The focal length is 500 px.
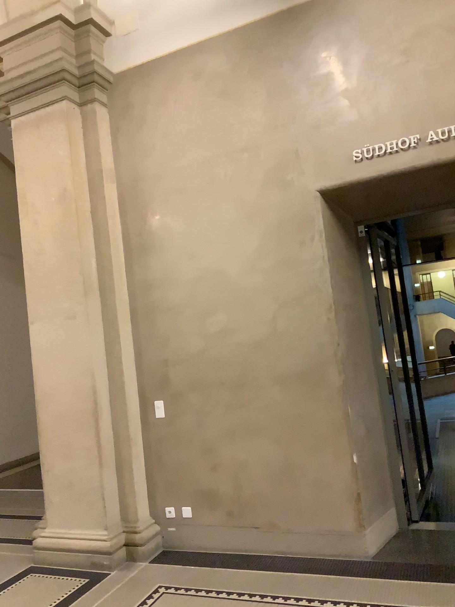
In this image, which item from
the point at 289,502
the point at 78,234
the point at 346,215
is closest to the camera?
the point at 289,502

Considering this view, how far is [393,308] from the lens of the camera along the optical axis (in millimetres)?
4410

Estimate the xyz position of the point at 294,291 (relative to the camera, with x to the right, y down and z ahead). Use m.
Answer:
(0.52, -0.04, 3.91)

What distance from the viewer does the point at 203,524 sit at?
415 centimetres

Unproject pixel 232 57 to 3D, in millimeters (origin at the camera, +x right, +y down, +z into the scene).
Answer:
(48, -1990, 4180)

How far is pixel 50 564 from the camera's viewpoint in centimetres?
409

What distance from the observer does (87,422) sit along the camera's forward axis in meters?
4.23

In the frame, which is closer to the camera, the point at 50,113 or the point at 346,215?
the point at 346,215

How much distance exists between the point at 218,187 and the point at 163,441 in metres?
2.20

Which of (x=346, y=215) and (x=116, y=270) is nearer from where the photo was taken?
(x=346, y=215)

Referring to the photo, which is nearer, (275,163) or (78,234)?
(275,163)

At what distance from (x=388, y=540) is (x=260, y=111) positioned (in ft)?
11.6

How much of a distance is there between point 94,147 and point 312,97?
6.44 ft

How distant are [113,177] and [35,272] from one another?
109 cm

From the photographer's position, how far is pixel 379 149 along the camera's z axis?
369 centimetres

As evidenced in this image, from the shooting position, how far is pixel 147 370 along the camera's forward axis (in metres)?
4.39

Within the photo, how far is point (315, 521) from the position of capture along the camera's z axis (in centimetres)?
378

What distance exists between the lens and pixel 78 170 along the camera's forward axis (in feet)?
14.6

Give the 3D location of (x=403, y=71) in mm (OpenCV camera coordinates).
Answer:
(1272, -1626, 3631)

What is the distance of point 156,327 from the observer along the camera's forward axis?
4.38m

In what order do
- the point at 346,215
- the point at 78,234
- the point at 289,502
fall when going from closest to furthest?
the point at 289,502
the point at 346,215
the point at 78,234

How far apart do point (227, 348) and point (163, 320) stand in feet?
2.11

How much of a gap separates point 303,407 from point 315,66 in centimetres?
263
